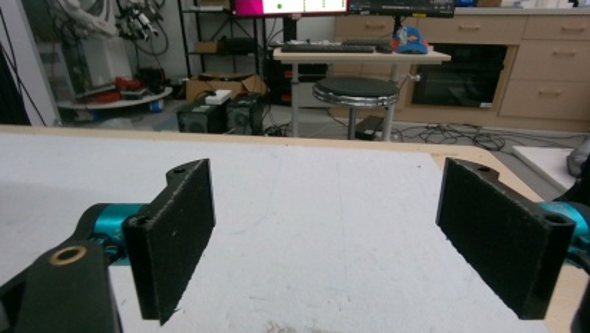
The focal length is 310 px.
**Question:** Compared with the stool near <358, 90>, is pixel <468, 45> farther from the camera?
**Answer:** Yes

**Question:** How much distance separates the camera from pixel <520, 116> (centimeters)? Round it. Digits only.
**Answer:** 242

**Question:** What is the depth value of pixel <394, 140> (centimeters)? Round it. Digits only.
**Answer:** 223

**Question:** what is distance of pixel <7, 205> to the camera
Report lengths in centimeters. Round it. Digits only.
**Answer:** 31

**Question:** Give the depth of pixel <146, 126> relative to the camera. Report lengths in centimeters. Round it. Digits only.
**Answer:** 248

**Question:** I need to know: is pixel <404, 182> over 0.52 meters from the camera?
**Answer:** No

